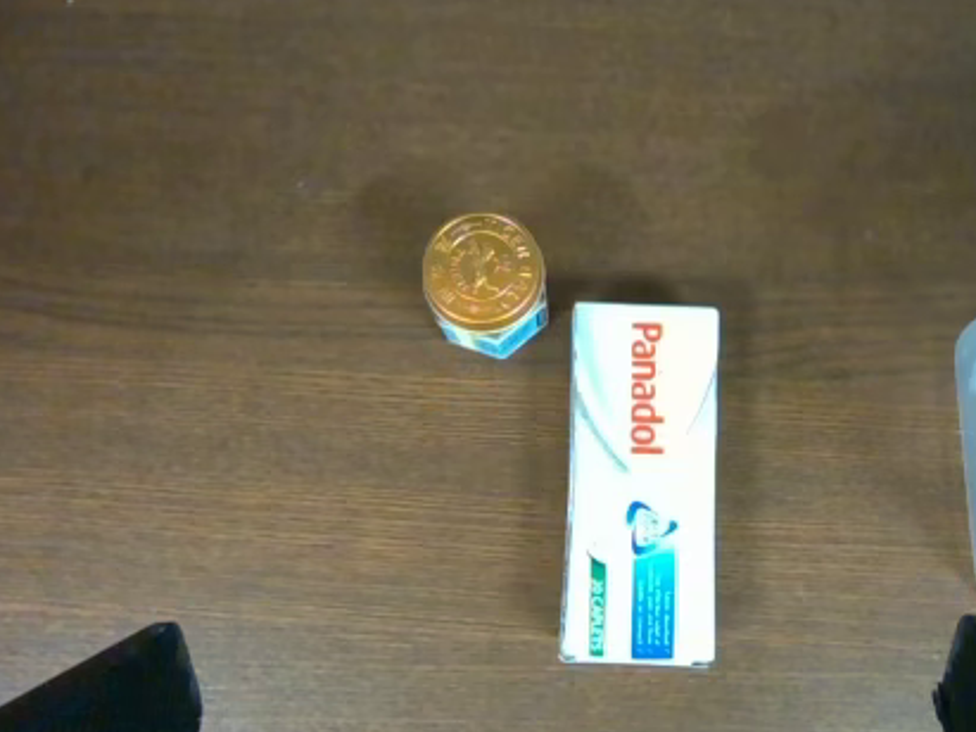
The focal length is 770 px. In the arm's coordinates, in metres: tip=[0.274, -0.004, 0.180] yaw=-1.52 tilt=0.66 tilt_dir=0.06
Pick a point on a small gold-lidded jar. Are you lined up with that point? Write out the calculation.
Small gold-lidded jar: at (483, 264)
Going straight down, the gripper lands at: (574, 591)
Gap right in the image ≈ -0.031 m
Gap up in the image ≈ 0.103 m
Image right, in the arm's axes = (cos(yaw), sin(yaw)) = (cos(-1.52), sin(-1.52)) = (0.051, -0.999)
Image up, in the arm's axes = (-sin(yaw), cos(yaw)) = (0.999, 0.051)
Move = gap right × image right + gap up × image up = -0.031 × (0.051, -0.999) + 0.103 × (0.999, 0.051) = (0.101, 0.036) m
Goal = tip + move = (0.274, -0.004) + (0.101, 0.036) = (0.375, 0.032) m
Distance to move = √(0.101² + 0.036²) = 0.107 m
Lined up (within 0.02 m)? 0.107 ≥ 0.02, so no
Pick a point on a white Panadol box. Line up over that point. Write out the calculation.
White Panadol box: at (639, 554)
Going straight down, the gripper lands at: (574, 591)
Gap right in the image ≈ 0.022 m
Gap up in the image ≈ 0.012 m
Image right, in the arm's axes = (cos(yaw), sin(yaw)) = (cos(-1.52), sin(-1.52)) = (0.051, -0.999)
Image up, in the arm's axes = (-sin(yaw), cos(yaw)) = (0.999, 0.051)
Move = gap right × image right + gap up × image up = 0.022 × (0.051, -0.999) + 0.012 × (0.999, 0.051) = (0.013, -0.021) m
Goal = tip + move = (0.274, -0.004) + (0.013, -0.021) = (0.287, -0.025) m
Distance to move = √(0.013² + (-0.021)²) = 0.025 m
Lined up before moving (within 0.02 m)? 0.025 ≥ 0.02, so no
